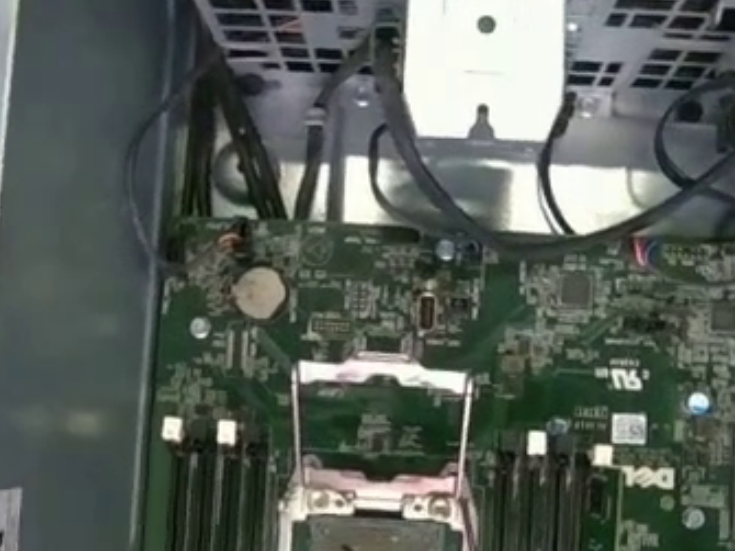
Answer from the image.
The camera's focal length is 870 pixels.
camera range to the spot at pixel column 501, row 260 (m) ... 0.342
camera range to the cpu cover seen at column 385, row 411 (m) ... 0.335
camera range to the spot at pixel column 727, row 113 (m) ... 0.294
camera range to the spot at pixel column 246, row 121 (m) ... 0.362
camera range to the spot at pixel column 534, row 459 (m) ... 0.321
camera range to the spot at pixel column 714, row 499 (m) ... 0.321
